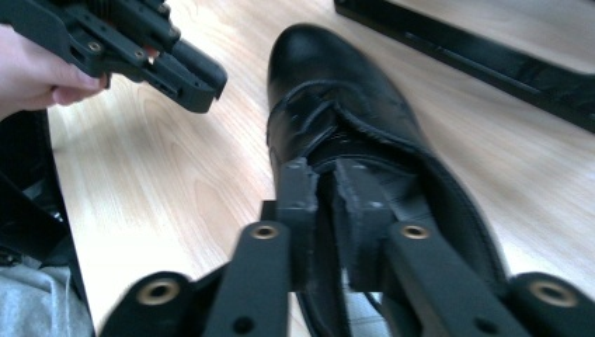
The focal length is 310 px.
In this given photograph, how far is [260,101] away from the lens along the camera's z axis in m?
0.293

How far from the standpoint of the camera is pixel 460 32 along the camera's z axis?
24.5 centimetres

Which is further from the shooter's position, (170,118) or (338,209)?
(170,118)

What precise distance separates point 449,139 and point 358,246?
17.3 cm

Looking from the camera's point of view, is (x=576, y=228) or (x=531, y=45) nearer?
(x=576, y=228)

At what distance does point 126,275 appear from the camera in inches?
9.69

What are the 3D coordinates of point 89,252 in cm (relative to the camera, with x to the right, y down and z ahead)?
(-18.5, 7.5, 27.0)

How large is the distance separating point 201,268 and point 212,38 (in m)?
0.272

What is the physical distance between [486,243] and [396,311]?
8.4cm

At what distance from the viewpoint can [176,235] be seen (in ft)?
0.822

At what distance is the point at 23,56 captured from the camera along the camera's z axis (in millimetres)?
181

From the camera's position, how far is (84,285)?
0.272 metres

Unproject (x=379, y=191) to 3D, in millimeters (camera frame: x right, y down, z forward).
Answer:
(23, 6, 84)

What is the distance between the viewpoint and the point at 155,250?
25.0 centimetres

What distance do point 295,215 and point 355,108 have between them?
105 millimetres

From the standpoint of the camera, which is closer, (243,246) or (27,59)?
(243,246)

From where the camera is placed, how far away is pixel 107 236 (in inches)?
10.71
